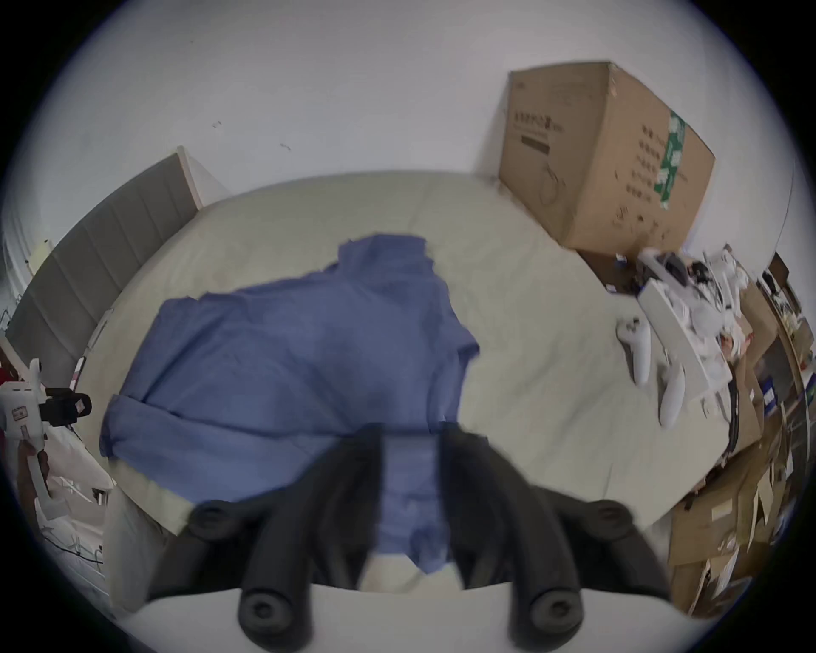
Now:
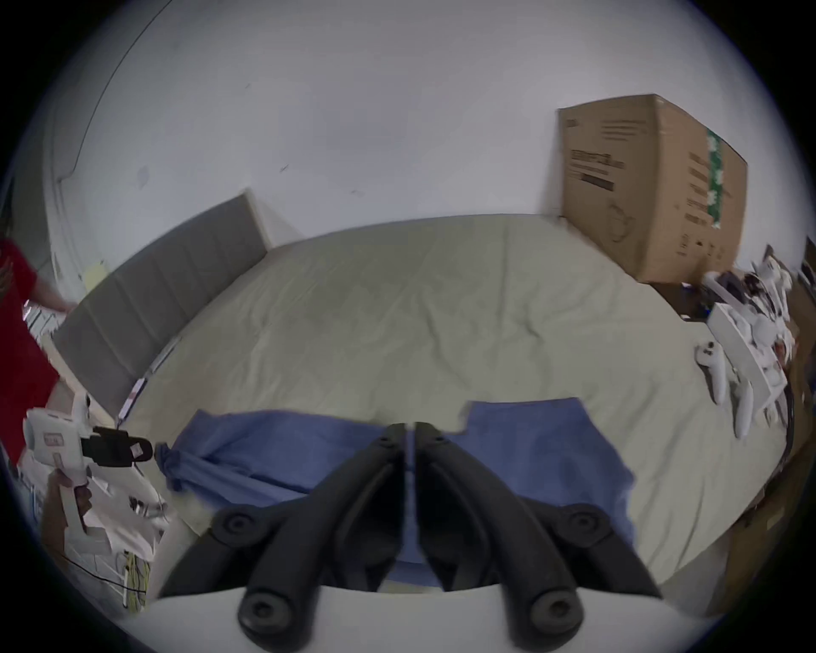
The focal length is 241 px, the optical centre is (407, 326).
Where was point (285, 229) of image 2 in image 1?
[216, 187]
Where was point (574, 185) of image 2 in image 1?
[513, 147]
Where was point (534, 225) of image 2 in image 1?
[464, 183]
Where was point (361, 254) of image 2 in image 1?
[280, 210]
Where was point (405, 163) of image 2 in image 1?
[337, 117]
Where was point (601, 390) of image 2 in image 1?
[492, 349]
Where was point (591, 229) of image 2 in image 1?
[524, 191]
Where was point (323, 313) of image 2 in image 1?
[232, 271]
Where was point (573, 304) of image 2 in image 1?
[480, 261]
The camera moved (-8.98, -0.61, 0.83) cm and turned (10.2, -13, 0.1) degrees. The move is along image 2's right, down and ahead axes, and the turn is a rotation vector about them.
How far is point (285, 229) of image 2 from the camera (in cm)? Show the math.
Match in image 1: (216, 187)
Lens distortion: too large to triangulate
Depth ≈ 112.4 cm
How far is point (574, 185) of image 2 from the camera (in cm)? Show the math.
Match in image 1: (513, 147)
Lens distortion: too large to triangulate
Depth ≈ 70.2 cm
